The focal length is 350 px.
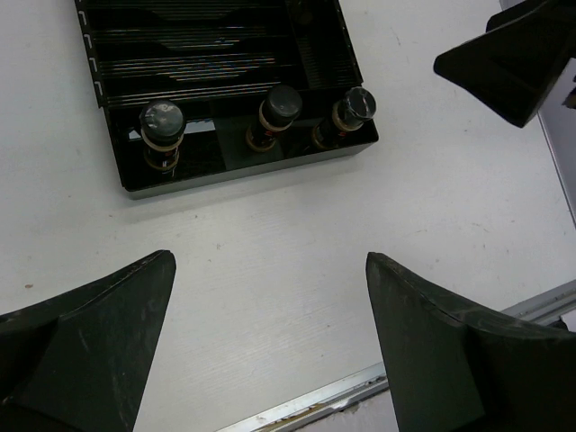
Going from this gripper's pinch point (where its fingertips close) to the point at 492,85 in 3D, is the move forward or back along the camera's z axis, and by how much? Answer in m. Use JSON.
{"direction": "forward", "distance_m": 0.083}

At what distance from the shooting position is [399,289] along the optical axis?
0.351 feet

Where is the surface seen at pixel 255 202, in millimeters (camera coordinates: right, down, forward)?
(-33, -21, 455)

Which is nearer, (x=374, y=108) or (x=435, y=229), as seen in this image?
(x=374, y=108)

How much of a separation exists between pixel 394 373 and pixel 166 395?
0.351 meters

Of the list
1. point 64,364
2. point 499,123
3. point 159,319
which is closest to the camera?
point 64,364

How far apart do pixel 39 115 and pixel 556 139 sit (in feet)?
2.865

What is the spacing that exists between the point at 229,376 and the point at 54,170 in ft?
1.001

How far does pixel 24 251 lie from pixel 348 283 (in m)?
0.381

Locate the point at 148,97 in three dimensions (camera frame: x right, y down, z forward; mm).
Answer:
(-155, -143, 412)

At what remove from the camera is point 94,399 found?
89 mm

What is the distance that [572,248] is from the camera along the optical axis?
2.073 ft

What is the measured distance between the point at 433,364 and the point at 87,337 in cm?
8.4

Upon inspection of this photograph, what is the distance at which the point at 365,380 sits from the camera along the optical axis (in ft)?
1.529

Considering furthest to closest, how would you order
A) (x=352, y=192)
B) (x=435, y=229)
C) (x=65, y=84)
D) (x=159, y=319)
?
(x=435, y=229) → (x=352, y=192) → (x=65, y=84) → (x=159, y=319)

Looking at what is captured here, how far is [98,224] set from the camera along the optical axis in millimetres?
392

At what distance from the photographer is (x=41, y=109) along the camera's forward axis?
392 mm

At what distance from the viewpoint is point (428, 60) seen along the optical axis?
59.5 centimetres

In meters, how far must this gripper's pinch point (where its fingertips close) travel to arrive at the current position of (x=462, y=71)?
0.200

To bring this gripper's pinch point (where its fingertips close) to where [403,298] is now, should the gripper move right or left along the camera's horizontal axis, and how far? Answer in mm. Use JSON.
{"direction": "right", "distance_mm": 41}

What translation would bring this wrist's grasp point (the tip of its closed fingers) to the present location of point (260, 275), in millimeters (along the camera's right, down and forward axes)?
(-20, 54, 293)

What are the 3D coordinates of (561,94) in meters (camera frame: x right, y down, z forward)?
(0.539, -0.240, 0.673)

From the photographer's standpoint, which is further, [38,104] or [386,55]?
[386,55]

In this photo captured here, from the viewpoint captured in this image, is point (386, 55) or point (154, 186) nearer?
point (154, 186)

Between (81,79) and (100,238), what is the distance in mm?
190

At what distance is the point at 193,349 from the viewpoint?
0.404 metres

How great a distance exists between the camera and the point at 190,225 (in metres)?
0.424
